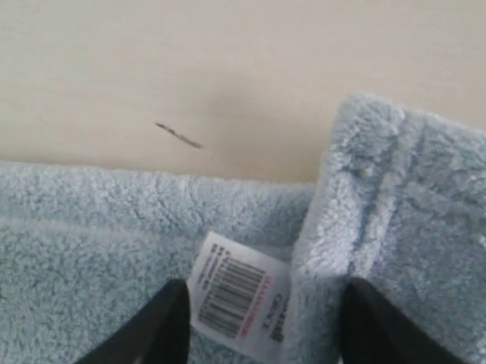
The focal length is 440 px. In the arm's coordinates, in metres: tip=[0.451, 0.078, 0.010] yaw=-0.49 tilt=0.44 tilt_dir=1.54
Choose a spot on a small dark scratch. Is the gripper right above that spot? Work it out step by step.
Small dark scratch: at (178, 136)
Where the gripper would land: (272, 307)
Error right in the picture: about -0.034 m
Error up in the picture: about 0.051 m
Picture right, in the arm's axes = (cos(yaw), sin(yaw)) = (cos(-0.49), sin(-0.49)) = (0.882, -0.471)
Picture up, in the arm's axes = (-sin(yaw), cos(yaw)) = (0.471, 0.882)
Move = error right * picture right + error up * picture up = -0.034 * (0.882, -0.471) + 0.051 * (0.471, 0.882) = (-0.006, 0.061) m
Target = tip + move = (0.451, 0.078) + (-0.006, 0.061) = (0.445, 0.139) m
Length of the move = sqrt((-0.006)^2 + 0.061^2) = 0.061 m
Lined up (within 0.02 m)? 0.061 >= 0.02, so no
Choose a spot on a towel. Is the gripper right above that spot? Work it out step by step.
Towel: at (76, 267)
Where the gripper would land: (272, 307)
Error right in the picture: about -0.063 m
Error up in the picture: about 0.008 m
Picture right, in the arm's axes = (cos(yaw), sin(yaw)) = (cos(-0.49), sin(-0.49)) = (0.882, -0.471)
Picture up, in the arm's axes = (-sin(yaw), cos(yaw)) = (0.471, 0.882)
Move = error right * picture right + error up * picture up = -0.063 * (0.882, -0.471) + 0.008 * (0.471, 0.882) = (-0.052, 0.037) m
Target = tip + move = (0.451, 0.078) + (-0.052, 0.037) = (0.399, 0.115) m
Length of the move = sqrt((-0.052)^2 + 0.037^2) = 0.064 m
Lined up (within 0.02 m)? 0.064 >= 0.02, so no
